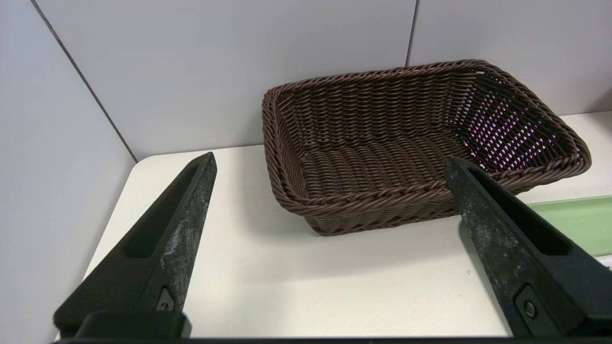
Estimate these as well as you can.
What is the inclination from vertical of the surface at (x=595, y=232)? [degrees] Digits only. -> 89
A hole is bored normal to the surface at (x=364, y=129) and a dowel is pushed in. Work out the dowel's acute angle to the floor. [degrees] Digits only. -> 10
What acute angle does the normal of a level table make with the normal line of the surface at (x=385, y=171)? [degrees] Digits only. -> 1
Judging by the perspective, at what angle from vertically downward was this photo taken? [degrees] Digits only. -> 45
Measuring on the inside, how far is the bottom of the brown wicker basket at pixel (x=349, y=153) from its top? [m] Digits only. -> 0.09
